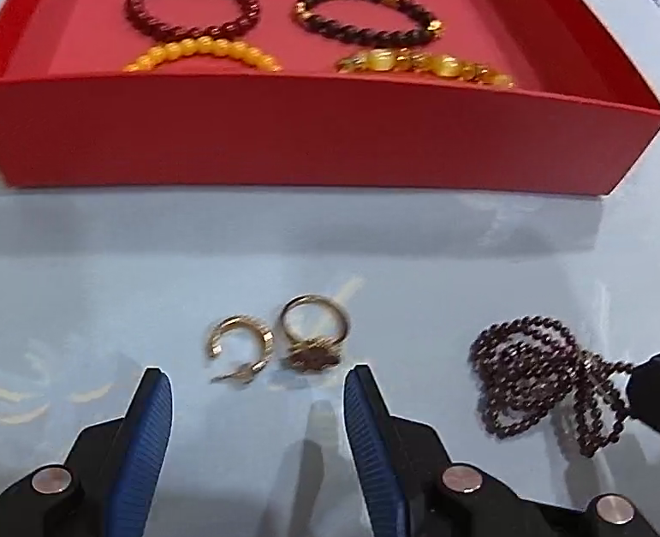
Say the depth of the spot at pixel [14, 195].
About 15.7 cm.
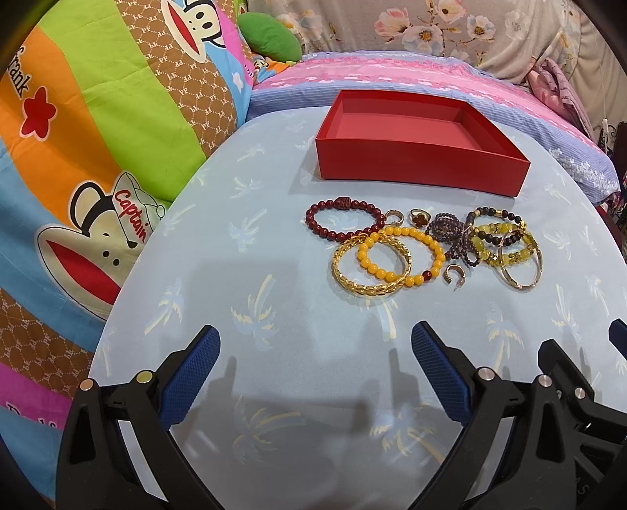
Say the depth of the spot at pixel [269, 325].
About 16.2 cm.
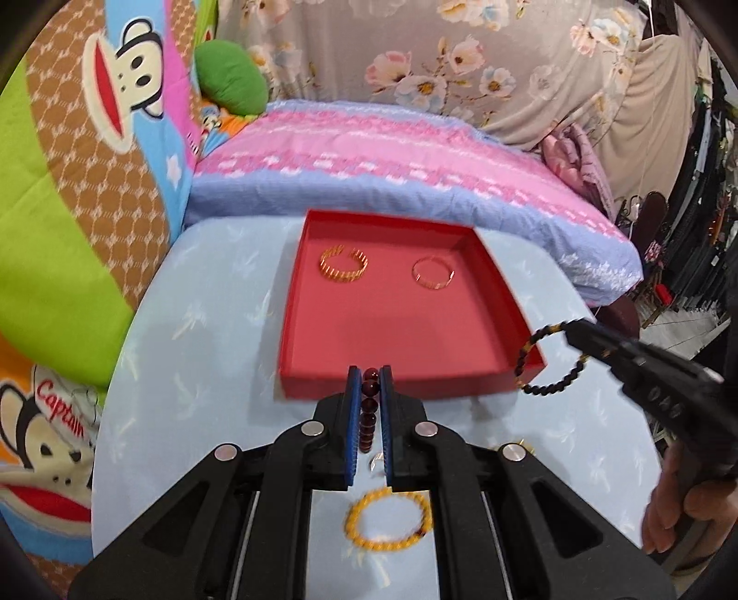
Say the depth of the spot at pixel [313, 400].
About 23.1 cm.
